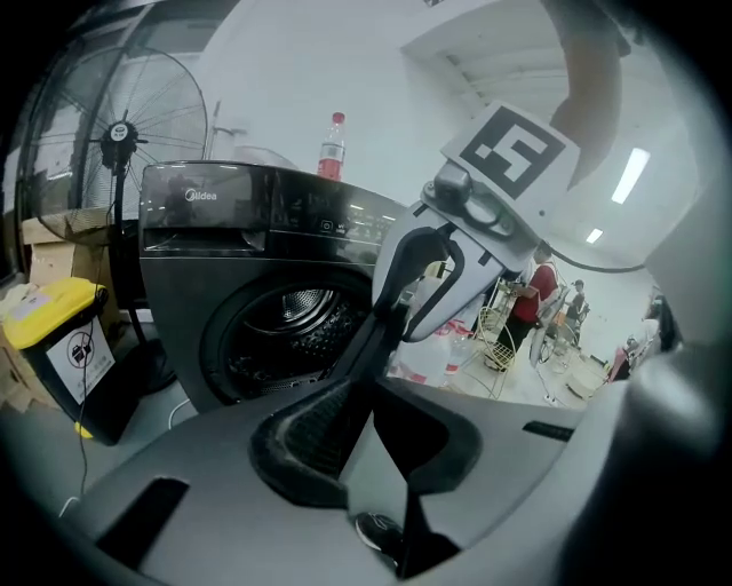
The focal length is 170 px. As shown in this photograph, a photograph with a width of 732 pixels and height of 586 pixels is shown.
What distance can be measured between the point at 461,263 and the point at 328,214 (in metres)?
0.217

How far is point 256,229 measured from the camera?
0.214m

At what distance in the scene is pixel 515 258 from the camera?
0.096 metres

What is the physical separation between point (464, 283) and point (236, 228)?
277 mm

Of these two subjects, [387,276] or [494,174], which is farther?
[387,276]

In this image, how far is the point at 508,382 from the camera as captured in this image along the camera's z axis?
136.3 cm

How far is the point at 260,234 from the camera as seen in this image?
0.219 metres

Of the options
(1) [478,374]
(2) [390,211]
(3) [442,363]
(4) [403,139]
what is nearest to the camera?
(2) [390,211]

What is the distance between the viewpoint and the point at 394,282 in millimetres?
155

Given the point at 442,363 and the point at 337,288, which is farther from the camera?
the point at 442,363

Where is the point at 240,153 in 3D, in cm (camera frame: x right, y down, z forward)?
(-26.4, -30.1, 26.3)

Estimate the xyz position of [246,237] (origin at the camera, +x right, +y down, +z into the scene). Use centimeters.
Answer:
(-16.8, -8.1, 21.4)

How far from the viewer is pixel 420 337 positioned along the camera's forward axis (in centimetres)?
13.2

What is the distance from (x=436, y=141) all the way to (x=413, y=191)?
53.9cm

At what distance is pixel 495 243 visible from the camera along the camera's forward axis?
10.4 cm

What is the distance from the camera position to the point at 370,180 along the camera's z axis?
102.1cm

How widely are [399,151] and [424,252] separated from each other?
4.317ft
